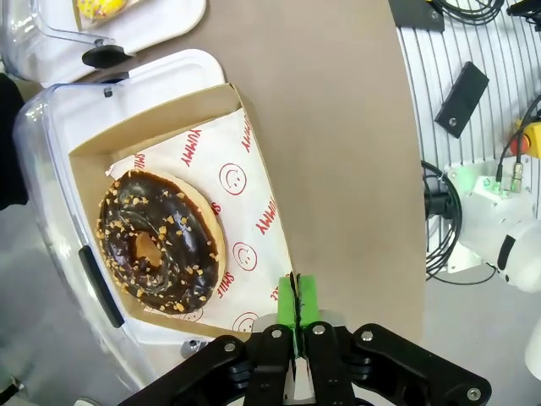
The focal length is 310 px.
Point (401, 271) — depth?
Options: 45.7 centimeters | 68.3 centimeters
45.7 centimeters
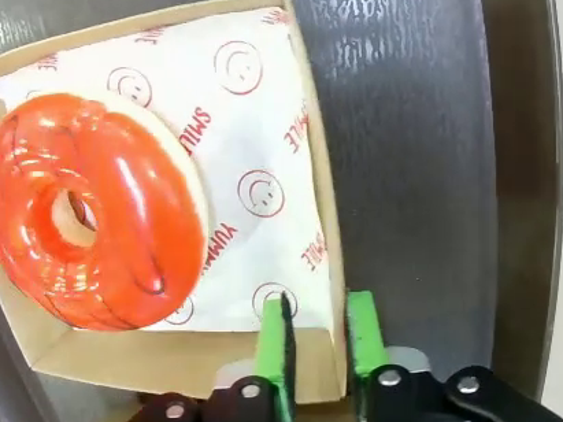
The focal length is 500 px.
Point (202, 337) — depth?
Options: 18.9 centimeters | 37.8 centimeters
18.9 centimeters
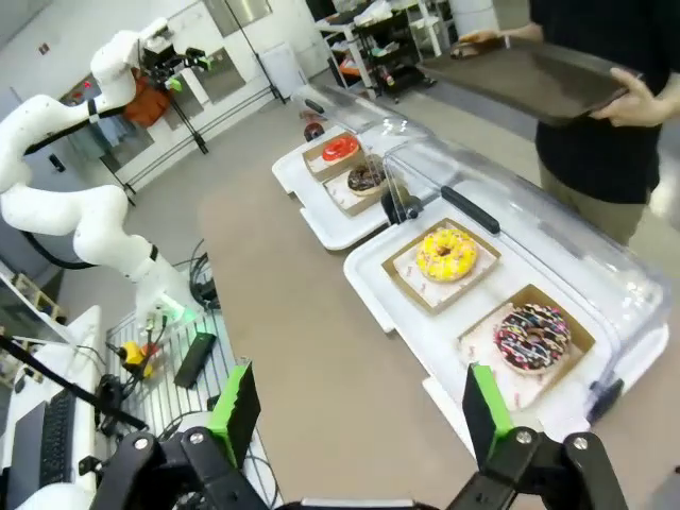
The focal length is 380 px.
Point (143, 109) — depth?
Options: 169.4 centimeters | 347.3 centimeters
347.3 centimeters
